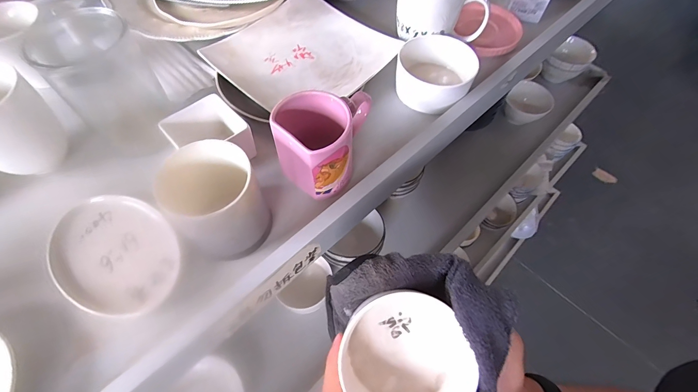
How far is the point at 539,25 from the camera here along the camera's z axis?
53.1 centimetres

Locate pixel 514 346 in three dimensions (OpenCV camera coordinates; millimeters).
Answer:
(126, 114, 253)

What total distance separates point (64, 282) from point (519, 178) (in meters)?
1.061

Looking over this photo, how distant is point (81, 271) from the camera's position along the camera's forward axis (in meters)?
0.316

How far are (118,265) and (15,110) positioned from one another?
184mm

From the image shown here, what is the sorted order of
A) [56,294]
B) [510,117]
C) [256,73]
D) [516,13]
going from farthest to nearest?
[510,117] > [516,13] > [256,73] > [56,294]

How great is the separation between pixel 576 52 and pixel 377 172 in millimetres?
818

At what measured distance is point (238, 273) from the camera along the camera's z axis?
0.328 m

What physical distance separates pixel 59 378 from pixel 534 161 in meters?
1.125

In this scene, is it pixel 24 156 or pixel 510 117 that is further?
pixel 510 117

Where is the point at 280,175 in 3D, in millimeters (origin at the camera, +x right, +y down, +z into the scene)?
(-78, -23, 378)

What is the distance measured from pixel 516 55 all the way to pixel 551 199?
149.5 centimetres

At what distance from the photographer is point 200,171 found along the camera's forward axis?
0.293 m

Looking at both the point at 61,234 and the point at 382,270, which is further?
the point at 61,234

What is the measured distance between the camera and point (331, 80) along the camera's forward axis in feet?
1.448

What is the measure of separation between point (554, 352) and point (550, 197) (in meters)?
0.766

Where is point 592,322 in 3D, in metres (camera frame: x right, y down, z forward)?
(1.095, 0.566, 1.498)

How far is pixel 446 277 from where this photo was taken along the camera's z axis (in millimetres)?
273

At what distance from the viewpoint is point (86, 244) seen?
331 mm

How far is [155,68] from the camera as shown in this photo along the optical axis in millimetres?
420

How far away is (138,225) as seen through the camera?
0.344m

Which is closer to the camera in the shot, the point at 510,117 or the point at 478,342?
the point at 478,342

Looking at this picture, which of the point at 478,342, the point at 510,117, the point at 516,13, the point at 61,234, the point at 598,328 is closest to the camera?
the point at 478,342
